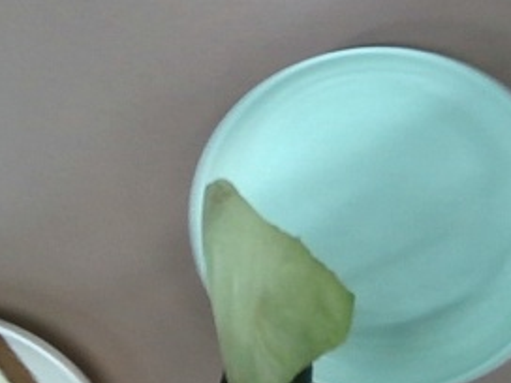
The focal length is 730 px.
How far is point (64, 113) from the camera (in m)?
0.41
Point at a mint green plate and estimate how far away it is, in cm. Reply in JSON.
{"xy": [418, 177], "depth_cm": 38.9}
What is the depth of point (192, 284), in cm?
43.3
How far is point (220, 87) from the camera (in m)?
0.39
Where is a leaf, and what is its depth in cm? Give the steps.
Pixel: (280, 305)
Opposite edges: (215, 315), (346, 290)
Size in pixels = sqrt((346 - 215)^2 + (315 - 290)^2) = 133 px
Real size ≈ 2.4 cm
Distance from the camera = focal length * real size / size in pixels = 730 * 2.4 / 133 = 13.2 cm
